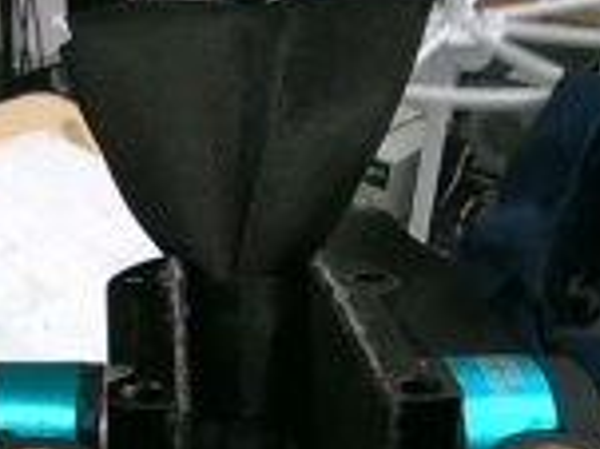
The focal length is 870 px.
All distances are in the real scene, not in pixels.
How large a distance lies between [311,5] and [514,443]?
0.160 feet

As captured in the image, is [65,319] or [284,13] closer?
[284,13]

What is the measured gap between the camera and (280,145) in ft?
0.32

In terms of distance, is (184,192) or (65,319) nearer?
(184,192)

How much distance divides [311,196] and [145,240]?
43.4 cm

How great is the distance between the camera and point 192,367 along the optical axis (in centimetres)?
9.9

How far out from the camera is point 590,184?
19.5 cm

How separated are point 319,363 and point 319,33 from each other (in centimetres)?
3.5

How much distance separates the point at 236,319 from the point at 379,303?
0.02 metres

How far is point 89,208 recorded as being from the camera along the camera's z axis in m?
0.55

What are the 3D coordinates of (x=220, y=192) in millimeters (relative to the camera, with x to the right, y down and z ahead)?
(-9, -3, 96)

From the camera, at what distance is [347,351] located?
8.7 cm

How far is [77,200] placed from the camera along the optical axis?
557mm

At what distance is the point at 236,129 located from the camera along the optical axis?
9.5 centimetres

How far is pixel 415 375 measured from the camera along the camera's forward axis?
0.258 feet

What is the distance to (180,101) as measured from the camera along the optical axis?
9.5 centimetres

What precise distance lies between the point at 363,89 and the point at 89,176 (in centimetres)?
51.4

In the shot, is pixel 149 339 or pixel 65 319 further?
pixel 65 319

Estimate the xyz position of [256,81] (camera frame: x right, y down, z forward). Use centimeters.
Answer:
(-0.5, -1.5, 9.5)

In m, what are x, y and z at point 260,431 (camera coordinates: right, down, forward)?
(-0.005, 0.023, 0.097)
